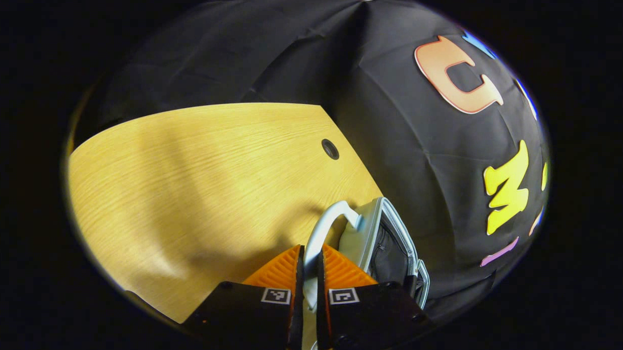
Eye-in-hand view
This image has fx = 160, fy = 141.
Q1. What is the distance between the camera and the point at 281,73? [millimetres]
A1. 403 mm

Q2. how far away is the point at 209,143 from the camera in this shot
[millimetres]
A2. 133 mm

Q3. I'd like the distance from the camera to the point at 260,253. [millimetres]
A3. 118 mm

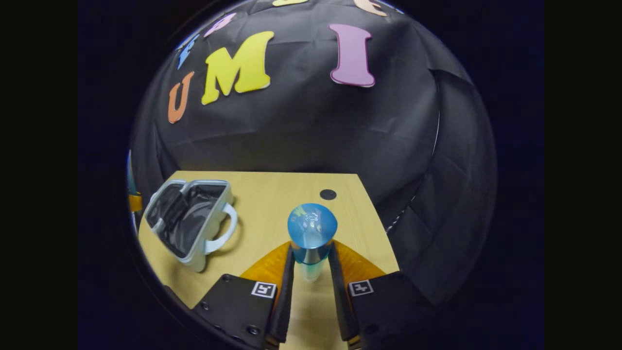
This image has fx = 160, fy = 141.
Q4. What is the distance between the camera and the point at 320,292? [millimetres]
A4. 266 mm

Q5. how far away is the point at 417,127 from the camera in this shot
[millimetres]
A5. 560 mm

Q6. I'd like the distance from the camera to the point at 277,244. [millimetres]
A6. 371 mm

